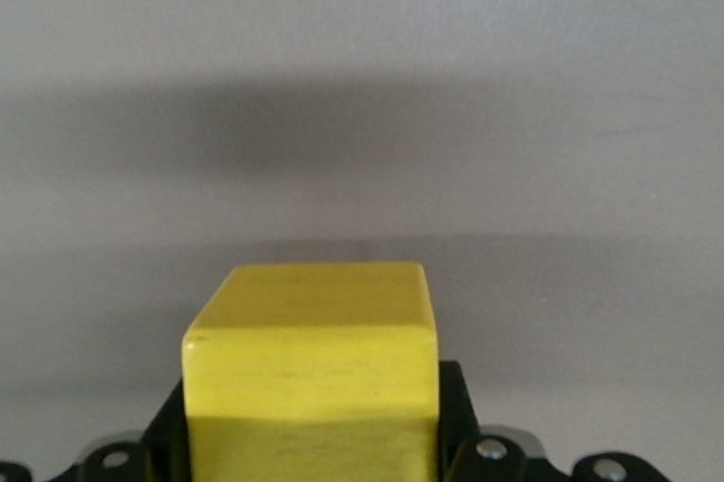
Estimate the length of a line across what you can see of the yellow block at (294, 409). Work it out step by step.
Physical size ≈ 4.9 cm
Endpoints: (186, 409), (436, 409)
Size in pixels = 436 − 186 = 250 px
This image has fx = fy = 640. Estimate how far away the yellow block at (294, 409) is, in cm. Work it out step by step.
Distance = focal length × physical size / size in pixels = 640 × 4.9 / 250 = 12.5 cm
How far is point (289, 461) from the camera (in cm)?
12.5
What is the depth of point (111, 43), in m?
0.185
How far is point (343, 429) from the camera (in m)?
0.124
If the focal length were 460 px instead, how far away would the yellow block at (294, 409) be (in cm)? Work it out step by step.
Distance = focal length × physical size / size in pixels = 460 × 4.9 / 250 = 9.0 cm
